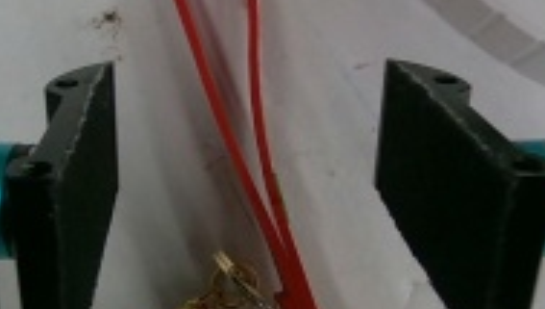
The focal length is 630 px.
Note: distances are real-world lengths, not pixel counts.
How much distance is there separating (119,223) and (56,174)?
0.068 metres

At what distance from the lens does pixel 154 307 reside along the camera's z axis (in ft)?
0.433

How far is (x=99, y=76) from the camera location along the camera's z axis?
0.303 ft

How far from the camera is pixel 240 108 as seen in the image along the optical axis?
0.456ft

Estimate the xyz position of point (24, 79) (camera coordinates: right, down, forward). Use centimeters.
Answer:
(-5.6, -1.7, 13.6)

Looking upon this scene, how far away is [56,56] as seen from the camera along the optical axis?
0.450ft

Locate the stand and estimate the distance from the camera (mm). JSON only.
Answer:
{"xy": [500, 18], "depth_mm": 135}

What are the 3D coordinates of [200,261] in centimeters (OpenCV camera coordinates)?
(-1.5, 2.2, 13.4)

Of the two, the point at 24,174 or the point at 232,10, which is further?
the point at 232,10

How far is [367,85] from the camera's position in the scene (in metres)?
0.142

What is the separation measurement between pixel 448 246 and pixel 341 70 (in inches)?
2.51

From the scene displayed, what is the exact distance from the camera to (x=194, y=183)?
13.6cm

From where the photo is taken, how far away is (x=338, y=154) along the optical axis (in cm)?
13.9

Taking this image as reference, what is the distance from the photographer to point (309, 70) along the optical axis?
141mm

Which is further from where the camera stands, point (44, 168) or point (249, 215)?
point (249, 215)

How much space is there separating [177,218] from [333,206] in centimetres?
3.3

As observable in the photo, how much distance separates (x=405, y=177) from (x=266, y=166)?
44 mm

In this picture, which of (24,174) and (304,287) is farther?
(304,287)

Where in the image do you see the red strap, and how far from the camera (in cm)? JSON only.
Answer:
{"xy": [229, 90], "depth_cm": 13.9}

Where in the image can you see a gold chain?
(229, 301)
